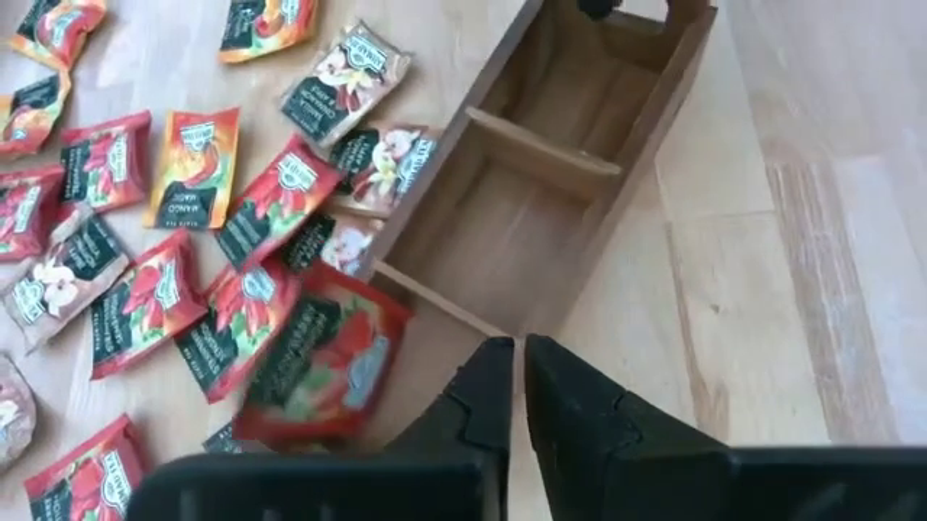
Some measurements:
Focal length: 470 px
Prompt: Work out how long the red tea sachet at pixel (294, 183) is. Measure in cm. Roughly is fine.
Response: 7 cm

Prompt: What's farther from the viewpoint: the thin divider at pixel (571, 171) or the red strawberry sachet at pixel (223, 345)?
Response: the red strawberry sachet

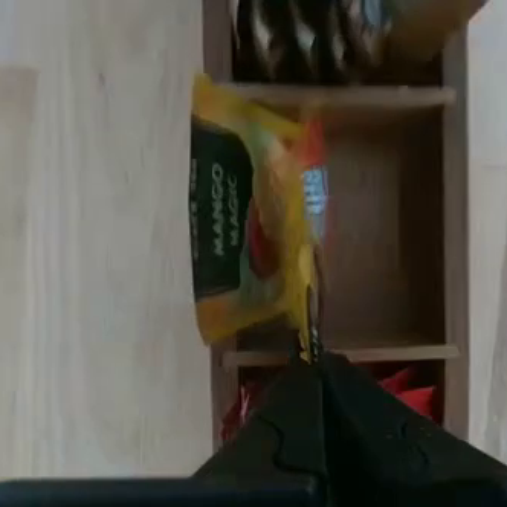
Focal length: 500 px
Prompt: Work out how long the dark green label is. Measure in cm. Roughly is fine.
Response: 4 cm

